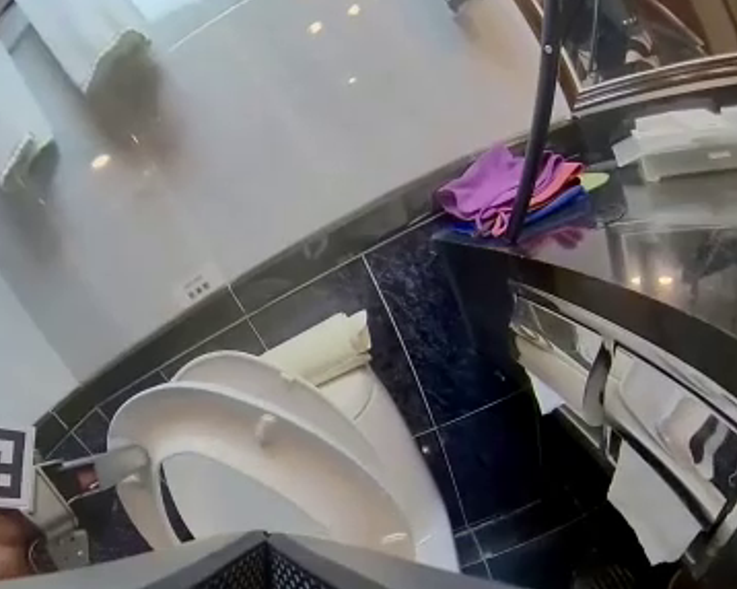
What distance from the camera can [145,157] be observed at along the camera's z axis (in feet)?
1.441

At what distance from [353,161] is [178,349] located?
462mm

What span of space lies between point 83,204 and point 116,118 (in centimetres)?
16.9

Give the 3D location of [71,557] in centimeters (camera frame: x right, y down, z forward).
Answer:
(-20.7, 18.5, 10.2)

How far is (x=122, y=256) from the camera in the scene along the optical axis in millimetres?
463

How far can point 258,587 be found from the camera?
6.9 cm

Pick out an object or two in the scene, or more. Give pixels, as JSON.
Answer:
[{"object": "raised seat", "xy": [264, 458]}]

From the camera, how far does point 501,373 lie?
0.639 metres

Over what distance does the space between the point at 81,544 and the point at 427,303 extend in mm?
585

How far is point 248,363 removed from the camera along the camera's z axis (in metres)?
0.356

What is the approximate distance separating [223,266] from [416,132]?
38.6cm

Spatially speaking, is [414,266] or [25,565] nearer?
[25,565]

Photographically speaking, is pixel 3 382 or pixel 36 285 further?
pixel 36 285

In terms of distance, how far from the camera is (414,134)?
0.515 metres

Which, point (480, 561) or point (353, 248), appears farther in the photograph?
point (480, 561)

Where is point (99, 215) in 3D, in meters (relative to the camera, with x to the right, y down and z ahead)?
(-0.464, -0.177, 0.438)

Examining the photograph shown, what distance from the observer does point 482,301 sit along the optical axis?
492 mm

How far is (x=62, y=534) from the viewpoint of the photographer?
0.106 m
